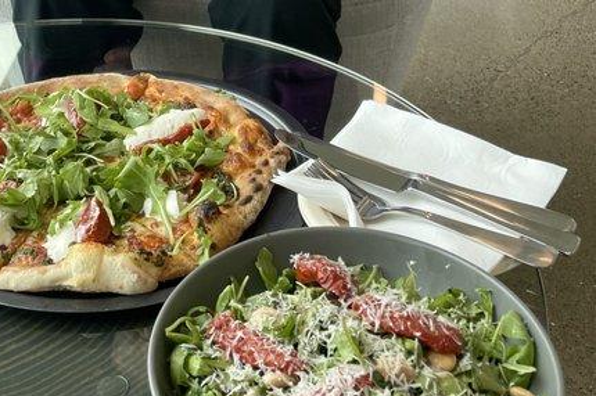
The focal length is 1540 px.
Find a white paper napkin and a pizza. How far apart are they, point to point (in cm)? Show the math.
White paper napkin: pixel (435, 162), depth ≈ 111.9 cm
Pizza: pixel (85, 184), depth ≈ 108.4 cm
Offset across the image ≈ 25.1 cm
Depth offset = 111.9 − 108.4 = 3.5 cm
Total distance = √(offset across the image² + depth offset²) = √(25.1² + 3.5²) = 25.3 cm
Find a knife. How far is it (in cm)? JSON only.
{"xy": [447, 193], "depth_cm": 106.4}
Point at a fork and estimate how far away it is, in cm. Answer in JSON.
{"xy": [469, 230], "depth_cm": 102.9}
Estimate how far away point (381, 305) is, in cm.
90.6
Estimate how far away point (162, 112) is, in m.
1.16
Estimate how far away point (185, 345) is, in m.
0.91
